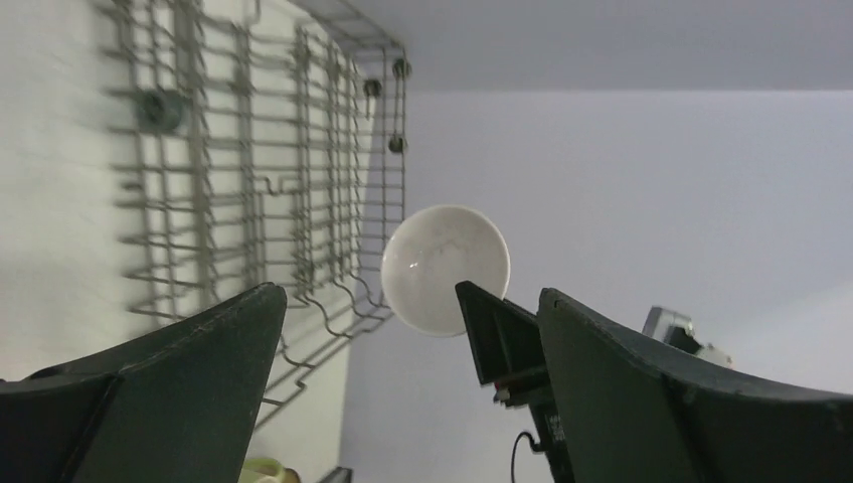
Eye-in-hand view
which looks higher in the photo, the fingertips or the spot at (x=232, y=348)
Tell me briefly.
In the photo, the fingertips appear higher than the spot at (x=232, y=348).
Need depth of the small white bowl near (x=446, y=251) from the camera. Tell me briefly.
The small white bowl near (x=446, y=251) sits 40.0 cm from the camera.
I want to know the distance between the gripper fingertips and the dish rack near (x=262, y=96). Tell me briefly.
The distance separating the dish rack near (x=262, y=96) from the fingertips is 43.9 cm.
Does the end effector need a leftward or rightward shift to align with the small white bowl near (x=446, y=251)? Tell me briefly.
Measured against the claw, the small white bowl near (x=446, y=251) lies right.
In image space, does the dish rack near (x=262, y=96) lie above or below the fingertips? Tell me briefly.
In the camera image, the dish rack near (x=262, y=96) is above the fingertips.
